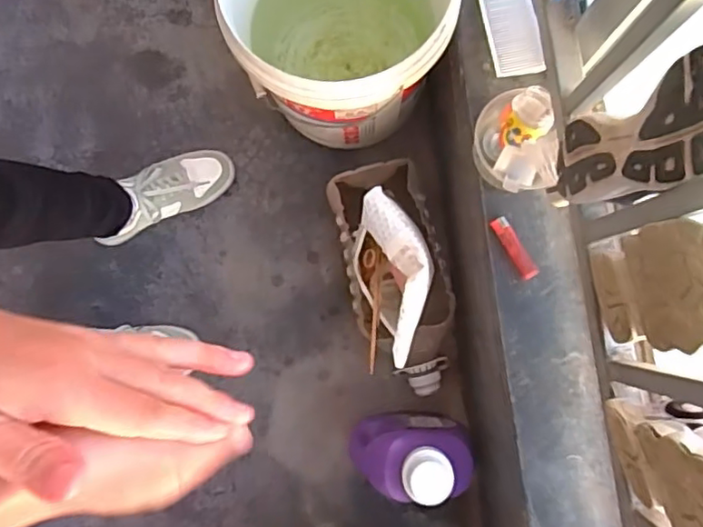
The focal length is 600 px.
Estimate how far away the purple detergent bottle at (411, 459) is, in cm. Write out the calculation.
Endpoints: (351, 457), (473, 457)
Actual size ≈ 16.8 cm
Apparent size = 473 - 351 = 122 px
Distance = focal length · actual size / apparent size = 600 · 16.8 / 122 = 82.6 cm
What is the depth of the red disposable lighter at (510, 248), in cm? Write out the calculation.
Endpoints: (496, 218), (532, 278)
Actual size ≈ 8.5 cm
Apparent size = √((532 - 496)² + (278 - 218)²) = 70 px
Distance = focal length · actual size / apparent size = 600 · 8.5 / 70 = 72.9 cm
